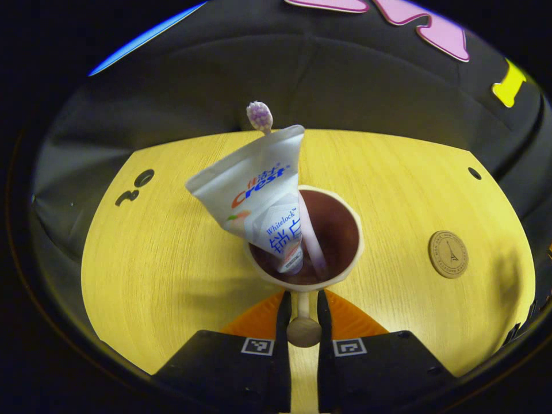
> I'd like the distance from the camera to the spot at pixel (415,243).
19.5 centimetres.
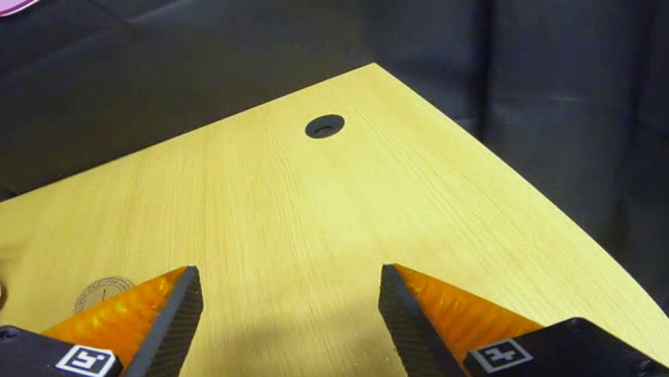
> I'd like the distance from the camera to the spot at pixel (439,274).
27.6 centimetres.
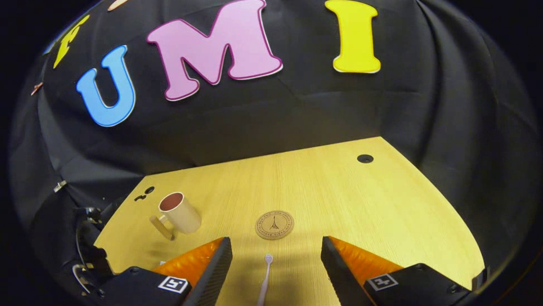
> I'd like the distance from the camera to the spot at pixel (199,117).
54.9 centimetres.
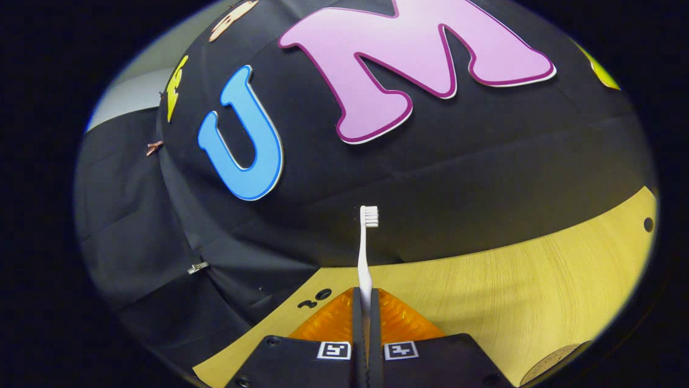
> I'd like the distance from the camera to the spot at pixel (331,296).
44.6 centimetres.
